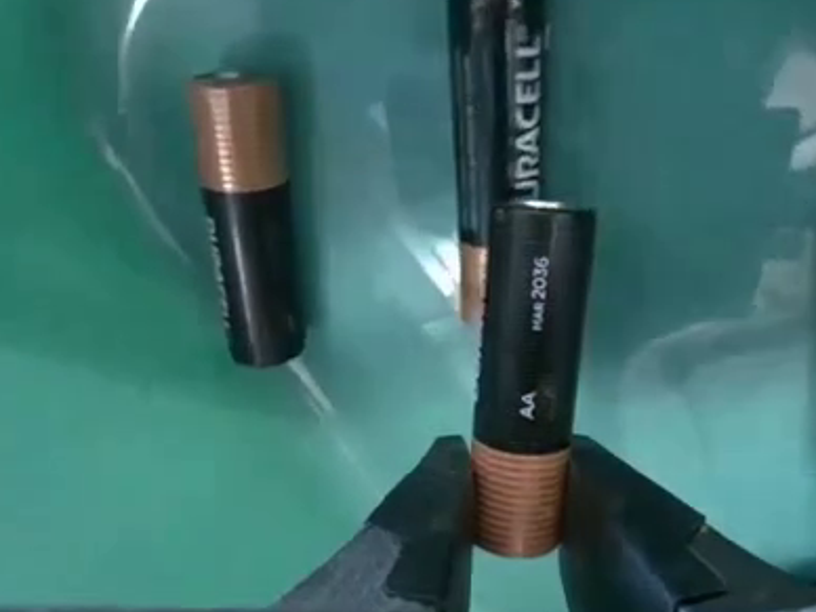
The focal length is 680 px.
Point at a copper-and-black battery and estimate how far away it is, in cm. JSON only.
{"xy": [499, 11], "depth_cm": 8.6}
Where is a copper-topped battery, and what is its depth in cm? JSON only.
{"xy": [236, 102], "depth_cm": 10.0}
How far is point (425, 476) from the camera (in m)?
0.089
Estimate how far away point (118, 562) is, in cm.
10.8
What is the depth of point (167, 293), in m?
0.120
